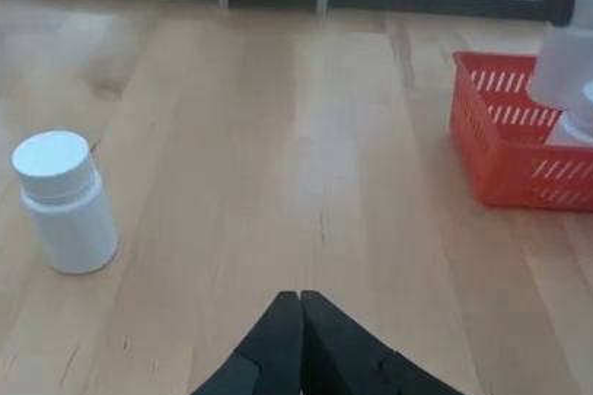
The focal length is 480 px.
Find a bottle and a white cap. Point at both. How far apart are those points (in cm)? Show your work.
Bottle: at (66, 203), depth ~ 23.2 cm
White cap: at (53, 162), depth ~ 22.5 cm
Difference in the image plane ~ 1.9 cm
Depth difference = 23.2 - 22.5 = 0.7 cm
Total distance = sqrt(difference in the image plane**2 + depth difference**2) = sqrt(1.9**2 + 0.7**2) = 2.0 cm
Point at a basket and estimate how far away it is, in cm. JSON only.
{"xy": [525, 174], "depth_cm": 28.9}
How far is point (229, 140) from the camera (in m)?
0.357
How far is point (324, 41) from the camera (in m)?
0.475
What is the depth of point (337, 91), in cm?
41.0
